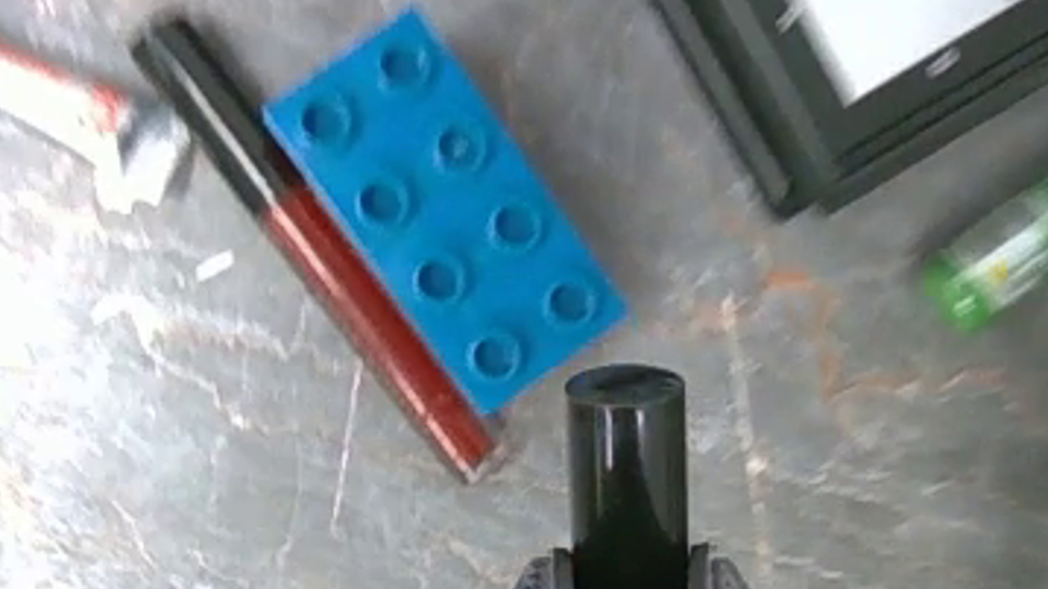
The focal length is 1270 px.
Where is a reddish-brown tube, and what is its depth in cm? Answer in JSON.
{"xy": [185, 68], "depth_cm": 23.3}
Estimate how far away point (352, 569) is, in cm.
26.0
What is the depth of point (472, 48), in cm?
25.1
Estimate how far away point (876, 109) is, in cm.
22.7
